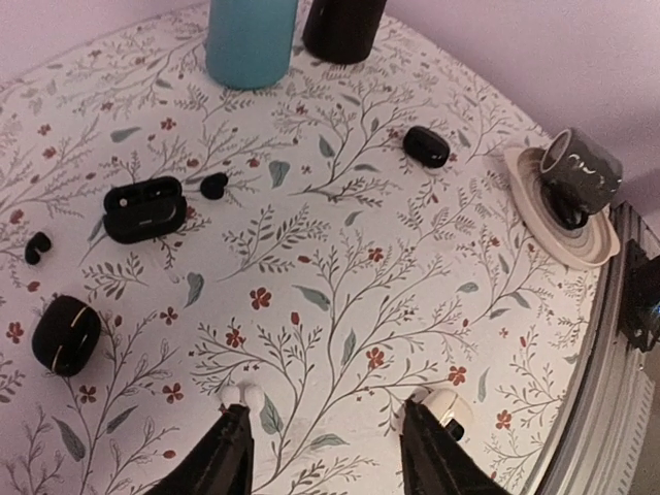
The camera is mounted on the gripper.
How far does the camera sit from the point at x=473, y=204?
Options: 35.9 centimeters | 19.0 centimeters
35.9 centimeters
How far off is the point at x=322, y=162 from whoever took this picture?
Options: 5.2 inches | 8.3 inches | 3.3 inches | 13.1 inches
13.1 inches
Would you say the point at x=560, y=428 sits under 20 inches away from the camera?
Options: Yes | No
Yes
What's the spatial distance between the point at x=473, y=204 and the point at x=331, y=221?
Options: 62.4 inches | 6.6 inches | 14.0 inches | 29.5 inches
6.6 inches
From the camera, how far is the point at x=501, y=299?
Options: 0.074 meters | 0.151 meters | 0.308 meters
0.308 meters
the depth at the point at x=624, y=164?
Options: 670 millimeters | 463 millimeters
463 millimeters
